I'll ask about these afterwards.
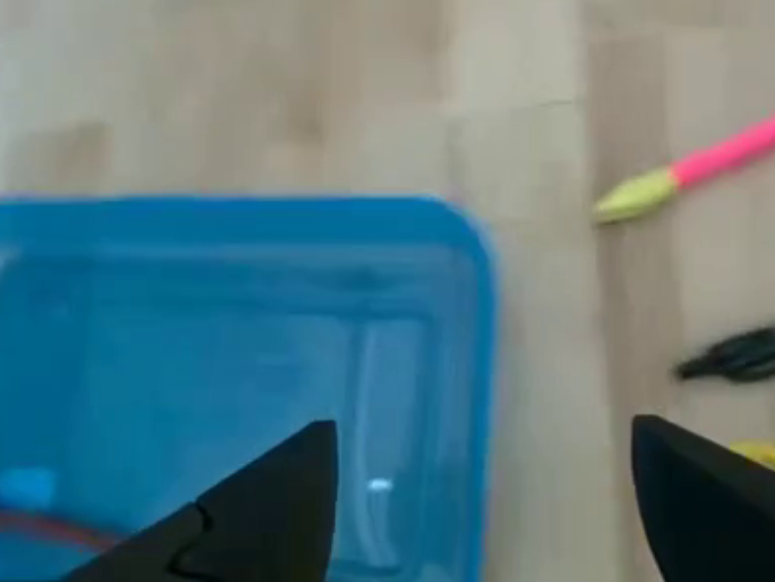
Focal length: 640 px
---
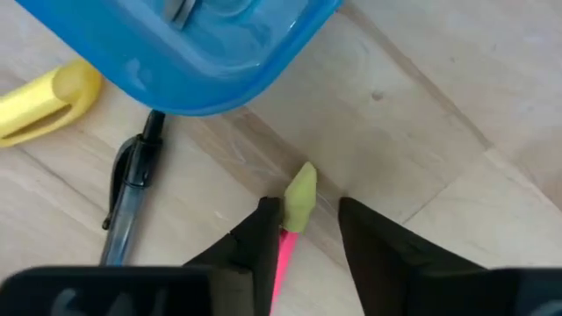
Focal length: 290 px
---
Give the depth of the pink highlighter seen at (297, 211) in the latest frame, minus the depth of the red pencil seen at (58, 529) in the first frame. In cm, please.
-12.7 cm
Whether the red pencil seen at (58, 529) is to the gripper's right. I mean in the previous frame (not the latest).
no
